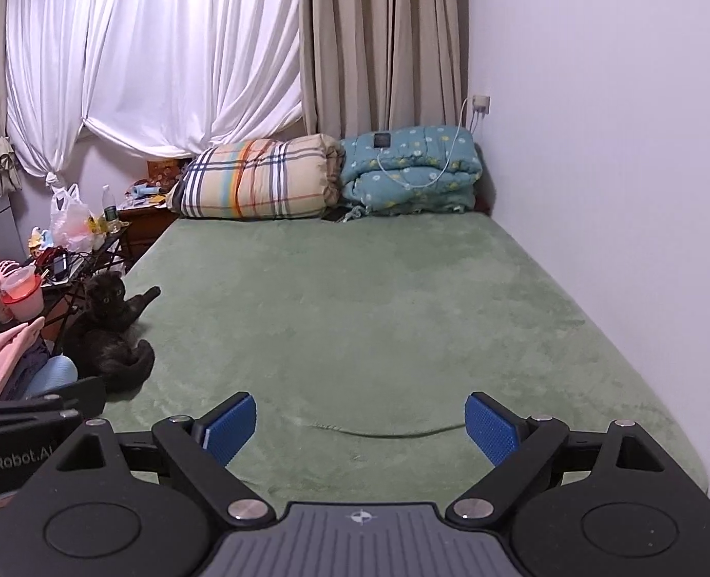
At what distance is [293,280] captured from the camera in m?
1.101

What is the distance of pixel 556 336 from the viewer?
0.860m

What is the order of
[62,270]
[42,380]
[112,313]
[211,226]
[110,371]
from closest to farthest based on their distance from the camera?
[42,380]
[110,371]
[112,313]
[62,270]
[211,226]

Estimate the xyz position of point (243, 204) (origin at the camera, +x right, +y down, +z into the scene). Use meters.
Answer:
(-0.461, -0.348, 1.521)

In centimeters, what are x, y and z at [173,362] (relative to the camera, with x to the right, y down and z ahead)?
(-40.0, 15.8, 76.8)

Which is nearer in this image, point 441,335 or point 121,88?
point 441,335

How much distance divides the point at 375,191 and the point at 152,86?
1405 millimetres

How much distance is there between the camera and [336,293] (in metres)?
1.039

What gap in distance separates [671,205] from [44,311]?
5.644 feet

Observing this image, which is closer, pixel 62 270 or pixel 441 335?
pixel 441 335

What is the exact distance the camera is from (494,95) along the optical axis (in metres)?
1.487

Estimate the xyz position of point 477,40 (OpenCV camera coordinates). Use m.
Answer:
(0.592, -1.237, 1.544)

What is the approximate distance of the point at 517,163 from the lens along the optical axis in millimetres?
1377

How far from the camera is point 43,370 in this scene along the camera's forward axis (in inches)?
20.01

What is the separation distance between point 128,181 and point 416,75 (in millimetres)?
1781

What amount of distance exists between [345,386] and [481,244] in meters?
0.864

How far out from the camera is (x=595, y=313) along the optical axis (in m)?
0.938

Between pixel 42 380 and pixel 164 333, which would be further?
pixel 164 333

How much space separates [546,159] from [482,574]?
1366 millimetres

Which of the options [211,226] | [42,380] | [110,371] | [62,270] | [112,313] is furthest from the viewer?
[211,226]

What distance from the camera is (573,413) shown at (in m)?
0.642

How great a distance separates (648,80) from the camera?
59.3 cm

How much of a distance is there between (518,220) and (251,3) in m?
1.675
